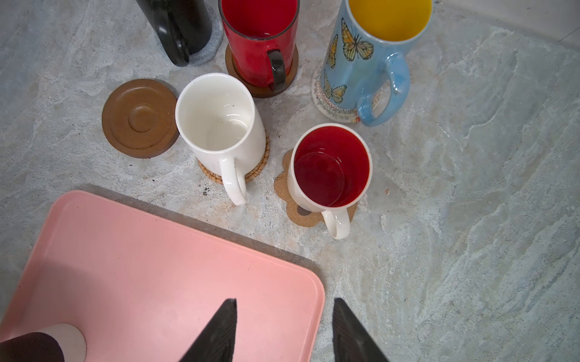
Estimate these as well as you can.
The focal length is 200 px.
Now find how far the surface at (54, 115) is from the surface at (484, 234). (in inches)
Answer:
The surface at (484, 234) and the surface at (54, 115) are 25.5in apart.
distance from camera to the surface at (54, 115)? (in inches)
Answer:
The distance between the lens and the surface at (54, 115) is 11.9in.
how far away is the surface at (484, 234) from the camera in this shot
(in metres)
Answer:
From the lens, the surface at (484, 234) is about 0.291m away.
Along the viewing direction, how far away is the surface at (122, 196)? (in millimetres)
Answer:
In camera coordinates, the surface at (122, 196) has a depth of 289mm.
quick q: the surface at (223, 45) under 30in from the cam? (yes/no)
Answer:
yes
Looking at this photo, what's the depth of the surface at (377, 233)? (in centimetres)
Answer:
Along the camera's viewing axis, the surface at (377, 233) is 28.9cm out.
